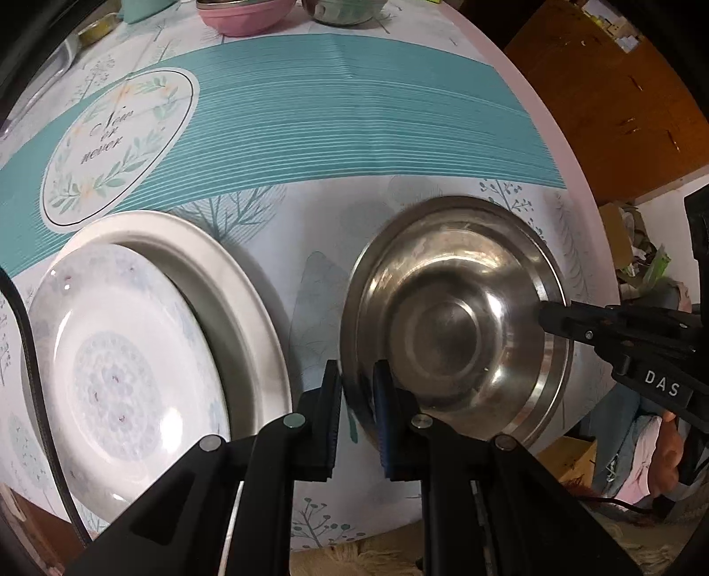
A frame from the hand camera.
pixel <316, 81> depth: 18.5 cm
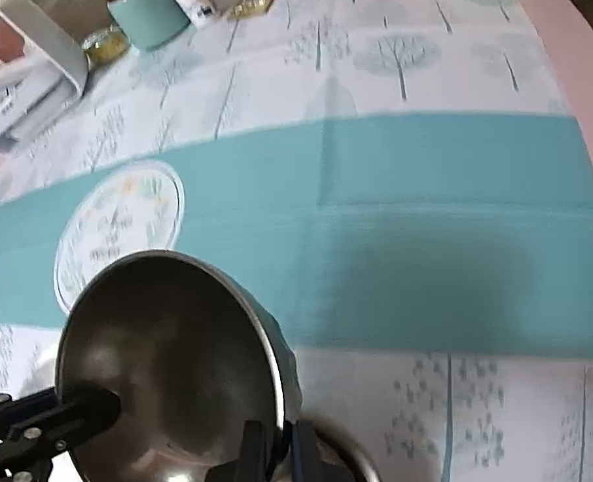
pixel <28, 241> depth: 50.0 cm
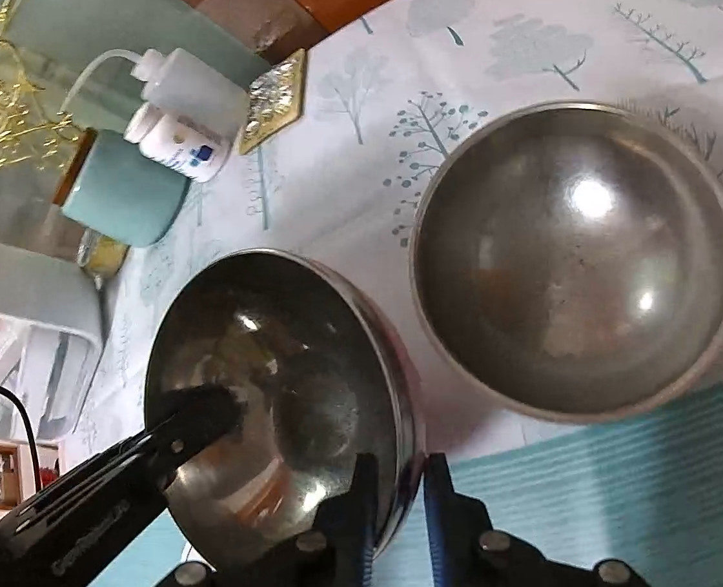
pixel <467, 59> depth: 22.3 cm
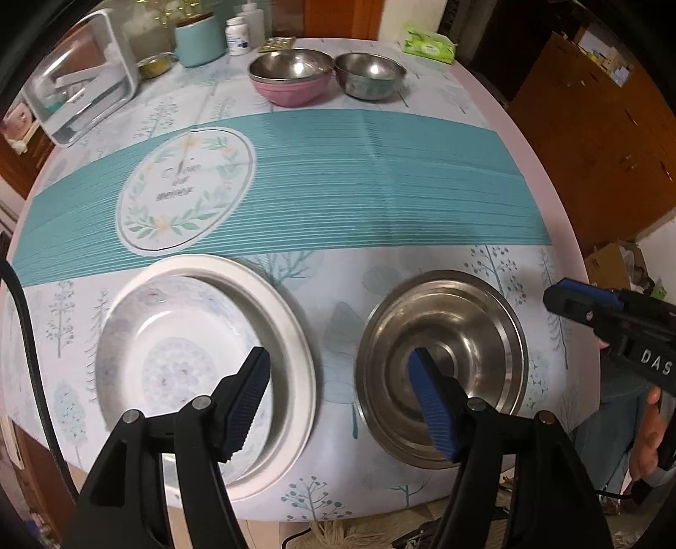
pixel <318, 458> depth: 18.3 cm
